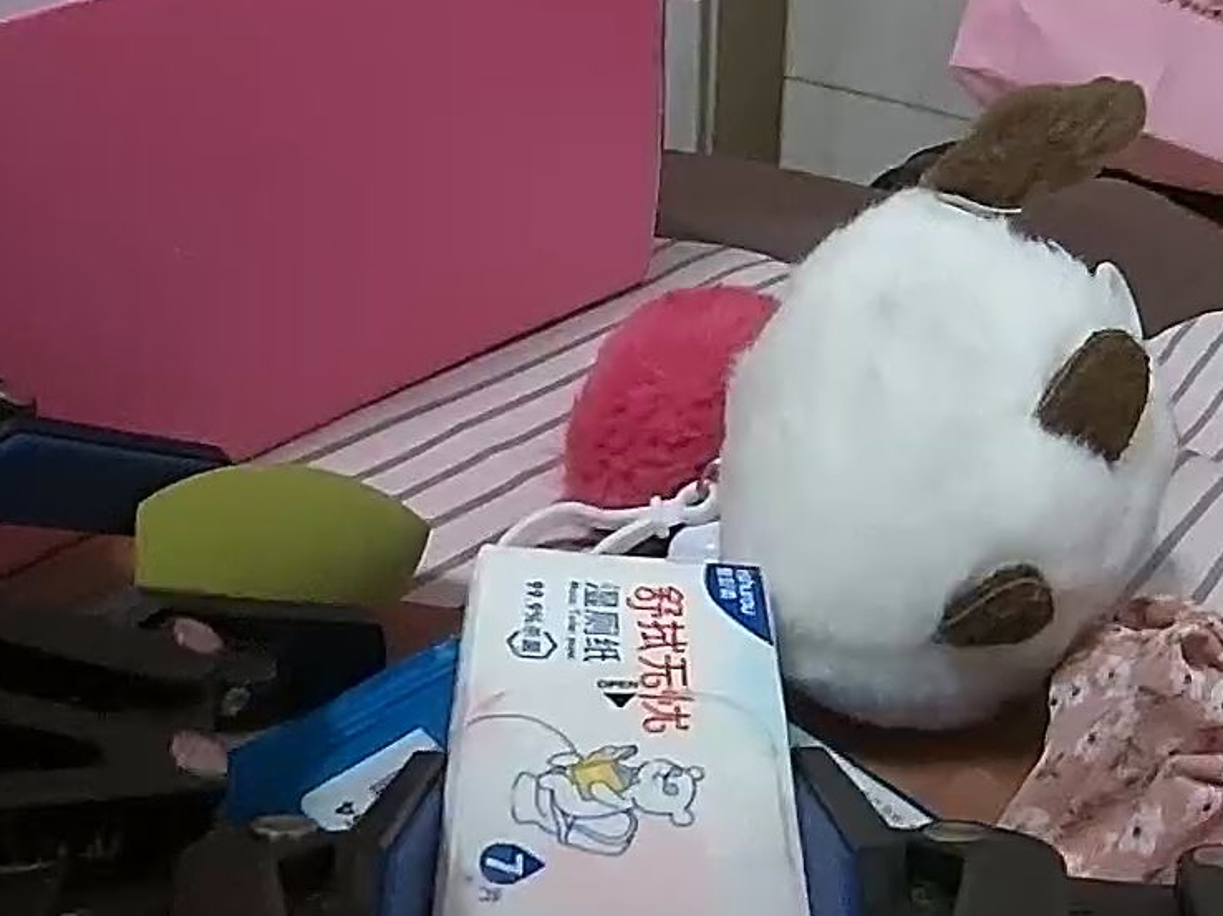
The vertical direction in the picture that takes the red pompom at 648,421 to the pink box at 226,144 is up.
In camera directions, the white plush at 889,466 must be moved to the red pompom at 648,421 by 32 mm to the left, 10 mm up and 61 mm forward.
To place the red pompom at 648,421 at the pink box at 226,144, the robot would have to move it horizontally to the left in the image.
